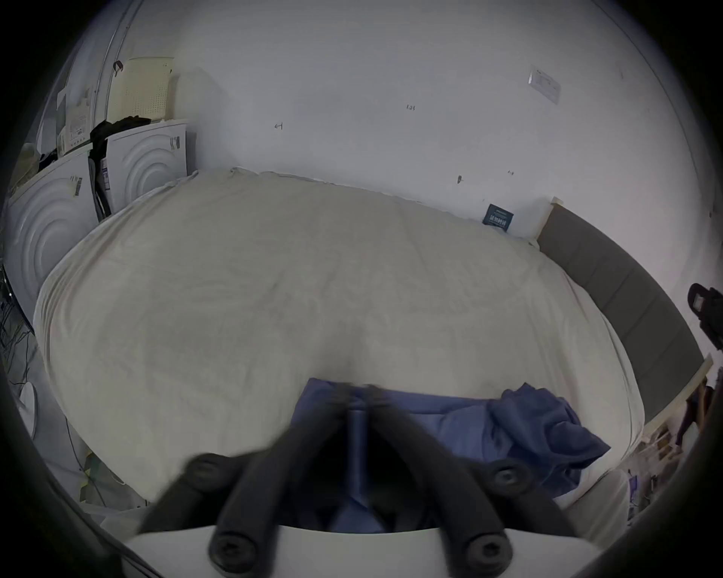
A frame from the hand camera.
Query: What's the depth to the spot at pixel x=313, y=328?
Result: About 28.3 centimeters.
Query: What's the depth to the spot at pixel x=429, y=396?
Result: About 21.8 centimeters.
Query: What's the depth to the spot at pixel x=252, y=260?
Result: About 36.1 centimeters.
